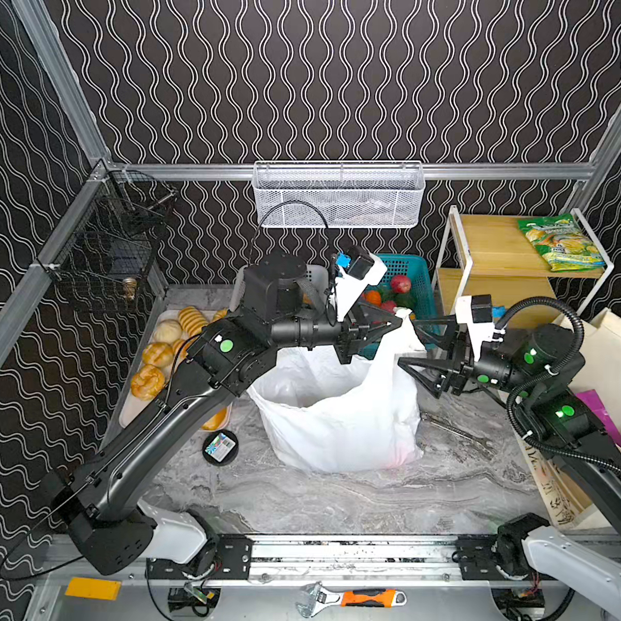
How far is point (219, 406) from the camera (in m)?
0.447
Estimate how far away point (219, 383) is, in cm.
42.4
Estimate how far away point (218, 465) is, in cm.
86.8
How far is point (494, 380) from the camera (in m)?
0.563
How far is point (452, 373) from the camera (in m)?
0.529
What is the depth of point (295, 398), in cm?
90.6
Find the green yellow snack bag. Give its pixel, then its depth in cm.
(564, 247), 80.1 cm
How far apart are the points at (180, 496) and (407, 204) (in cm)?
82.3
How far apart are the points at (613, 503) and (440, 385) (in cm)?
23.7
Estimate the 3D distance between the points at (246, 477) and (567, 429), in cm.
64.2
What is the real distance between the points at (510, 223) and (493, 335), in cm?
46.7
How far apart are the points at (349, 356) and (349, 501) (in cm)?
46.8
